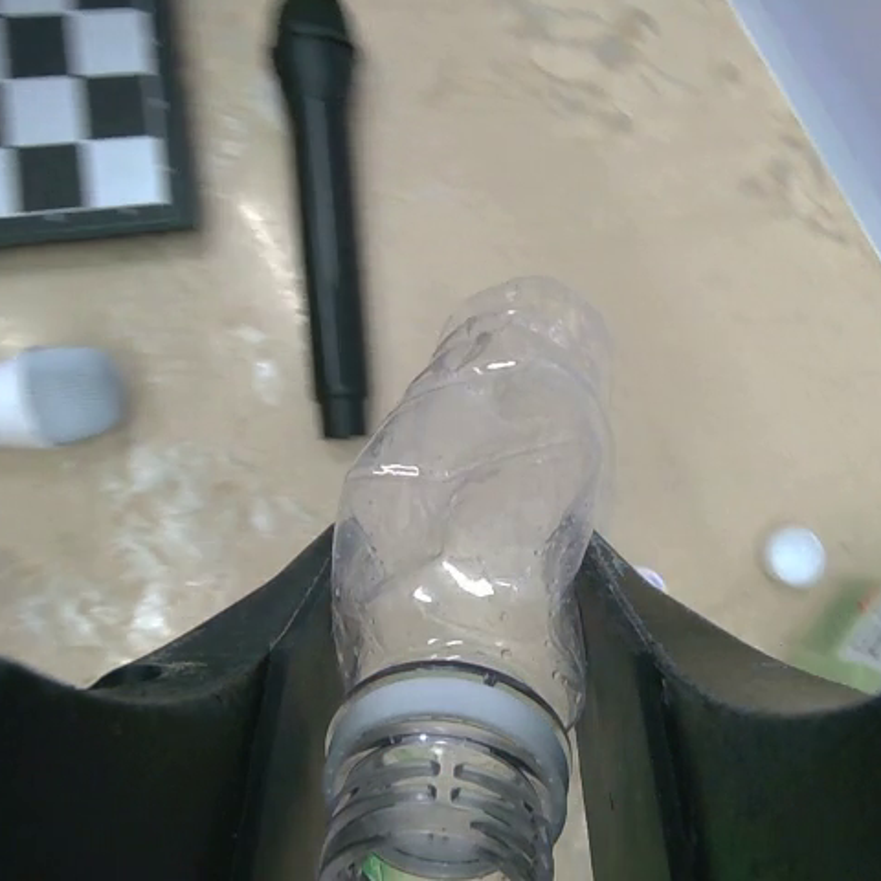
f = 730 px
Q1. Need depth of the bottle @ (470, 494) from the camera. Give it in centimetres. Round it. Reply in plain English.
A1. It's about 13 cm away.

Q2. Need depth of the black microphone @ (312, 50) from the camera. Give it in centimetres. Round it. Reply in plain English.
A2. It's about 36 cm away.

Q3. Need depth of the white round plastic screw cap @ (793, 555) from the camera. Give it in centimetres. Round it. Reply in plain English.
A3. It's about 39 cm away.

